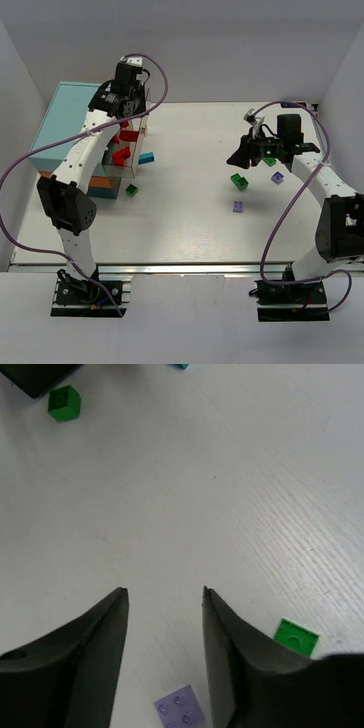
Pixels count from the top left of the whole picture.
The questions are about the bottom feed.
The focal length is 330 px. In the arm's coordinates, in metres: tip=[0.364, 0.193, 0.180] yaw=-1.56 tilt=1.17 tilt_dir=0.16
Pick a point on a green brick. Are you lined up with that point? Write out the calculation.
Green brick: pixel (296, 637)
Going straight down, the gripper lands at: (230, 623)
Offset right in the image ≈ 0.056 m
Offset up in the image ≈ -0.014 m
Image right, in the arm's axes = (cos(yaw), sin(yaw)) = (cos(-1.56), sin(-1.56)) = (0.011, -1.000)
Image up, in the arm's axes = (-sin(yaw), cos(yaw)) = (1.000, 0.011)
Move = offset right * image right + offset up * image up = 0.056 * (0.011, -1.000) + (-0.014) * (1.000, 0.011) = (-0.013, -0.056) m
Target = tip + move = (0.364, 0.193) + (-0.013, -0.056) = (0.351, 0.137) m
Distance to move = sqrt((-0.013)^2 + (-0.056)^2) = 0.057 m
Lined up (within 0.02 m)? 0.057 >= 0.02, so no
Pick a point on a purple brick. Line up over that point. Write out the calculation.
Purple brick: pixel (179, 711)
Going straight down, the gripper lands at: (230, 623)
Offset right in the image ≈ -0.042 m
Offset up in the image ≈ -0.075 m
Image right, in the arm's axes = (cos(yaw), sin(yaw)) = (cos(-1.56), sin(-1.56)) = (0.011, -1.000)
Image up, in the arm's axes = (-sin(yaw), cos(yaw)) = (1.000, 0.011)
Move = offset right * image right + offset up * image up = -0.042 * (0.011, -1.000) + (-0.075) * (1.000, 0.011) = (-0.075, 0.041) m
Target = tip + move = (0.364, 0.193) + (-0.075, 0.041) = (0.289, 0.234) m
Distance to move = sqrt((-0.075)^2 + 0.041^2) = 0.085 m
Lined up before the move (within 0.02 m)? 0.085 >= 0.02, so no
